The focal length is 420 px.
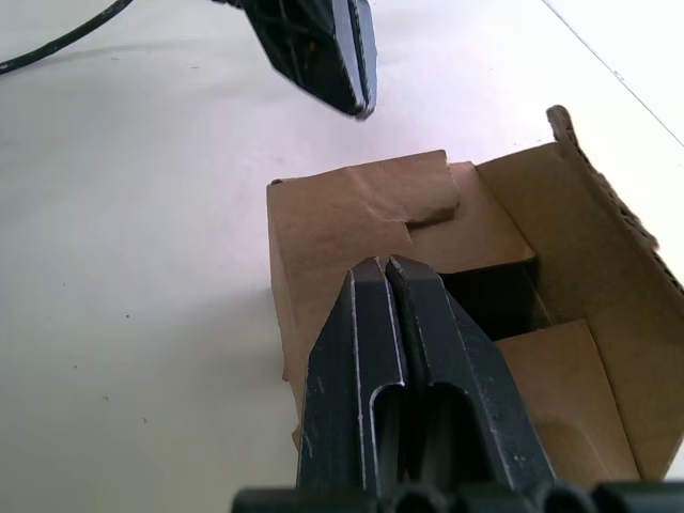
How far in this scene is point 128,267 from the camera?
0.550 ft

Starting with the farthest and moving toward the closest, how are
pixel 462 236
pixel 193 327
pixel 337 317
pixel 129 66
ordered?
pixel 129 66 → pixel 193 327 → pixel 462 236 → pixel 337 317

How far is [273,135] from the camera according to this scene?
0.21 m

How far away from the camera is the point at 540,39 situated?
0.897 ft

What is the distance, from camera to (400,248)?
110mm

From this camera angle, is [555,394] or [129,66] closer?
[555,394]

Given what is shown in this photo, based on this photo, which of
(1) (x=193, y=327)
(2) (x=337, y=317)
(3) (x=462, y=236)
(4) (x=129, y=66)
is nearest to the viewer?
(2) (x=337, y=317)

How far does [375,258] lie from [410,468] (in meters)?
0.05

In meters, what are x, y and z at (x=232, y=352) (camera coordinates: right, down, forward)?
(-0.039, 0.035, 0.155)

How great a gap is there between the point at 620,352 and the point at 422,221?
55 mm

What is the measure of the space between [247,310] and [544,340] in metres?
0.11

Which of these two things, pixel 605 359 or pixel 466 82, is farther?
pixel 466 82

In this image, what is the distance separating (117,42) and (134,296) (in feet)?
0.50

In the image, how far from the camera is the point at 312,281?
10.7cm

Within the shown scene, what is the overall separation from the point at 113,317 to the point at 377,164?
11.3 cm

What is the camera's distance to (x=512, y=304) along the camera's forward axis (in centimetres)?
11.4

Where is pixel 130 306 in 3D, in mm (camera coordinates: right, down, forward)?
(-79, 19, 160)

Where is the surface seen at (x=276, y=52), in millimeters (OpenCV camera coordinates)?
(-17, -56, 116)

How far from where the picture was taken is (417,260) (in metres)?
0.11

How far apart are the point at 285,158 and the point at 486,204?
11.1 centimetres

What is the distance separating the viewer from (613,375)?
90mm

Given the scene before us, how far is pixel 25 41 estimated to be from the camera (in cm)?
21.7

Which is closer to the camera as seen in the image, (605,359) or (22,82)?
(605,359)
